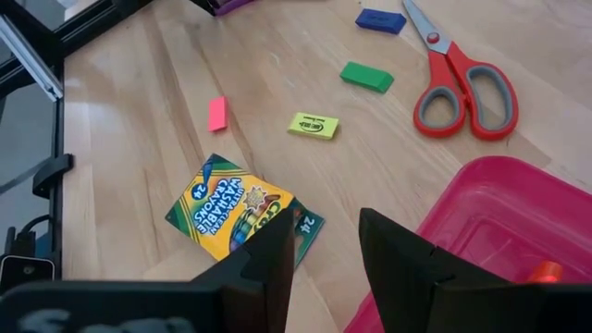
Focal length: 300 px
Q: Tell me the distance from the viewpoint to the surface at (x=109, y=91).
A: 42.7 centimetres
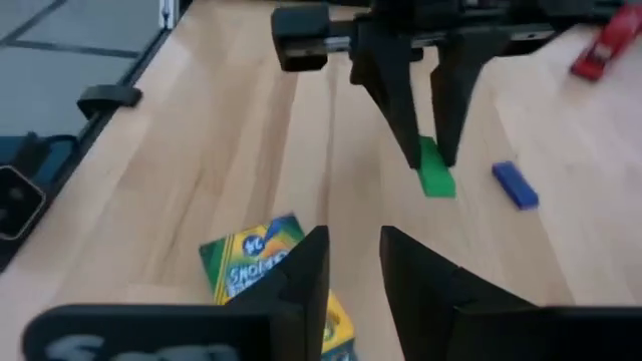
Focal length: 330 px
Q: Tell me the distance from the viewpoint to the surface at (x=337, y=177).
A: 30.0 centimetres
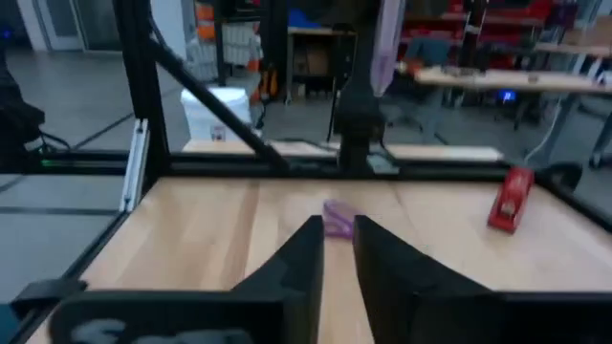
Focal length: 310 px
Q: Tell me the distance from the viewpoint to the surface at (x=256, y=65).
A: 275.1 centimetres
